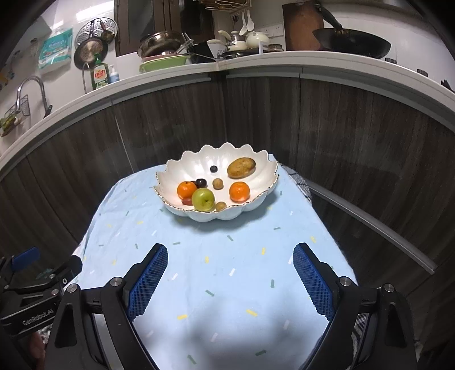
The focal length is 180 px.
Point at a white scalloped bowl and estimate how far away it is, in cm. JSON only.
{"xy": [193, 166], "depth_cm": 48.9}
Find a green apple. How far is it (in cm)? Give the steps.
Pixel: (202, 198)
Opposite edges: (191, 199), (214, 199)
Apparent size = 214 - 191 = 23 px
Physical size ≈ 4.8 cm
Distance = focal length · physical size / apparent size = 180 · 4.8 / 23 = 37.6 cm
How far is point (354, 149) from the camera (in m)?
0.343
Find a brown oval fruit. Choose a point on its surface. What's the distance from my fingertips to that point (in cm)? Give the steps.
Where the fingertips would meet: at (231, 244), depth ≈ 12.9 cm
Brown oval fruit: at (242, 167), depth ≈ 44.0 cm
Ahead = object depth - fingertip depth = 44.0 - 12.9 = 31.1 cm
Right of the fingertips ≈ 2.9 cm
Down from the fingertips ≈ -10.7 cm
Distance = √(ahead² + right² + down²) = √(31.1² + 2.9² + (-10.7)²) = 33.0 cm
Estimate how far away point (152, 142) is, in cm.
59.7
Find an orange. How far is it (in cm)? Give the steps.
Pixel: (239, 190)
Opposite edges: (229, 191), (249, 191)
Apparent size = 249 - 229 = 20 px
Physical size ≈ 4.4 cm
Distance = focal length · physical size / apparent size = 180 · 4.4 / 20 = 39.6 cm
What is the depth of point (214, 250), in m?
0.299
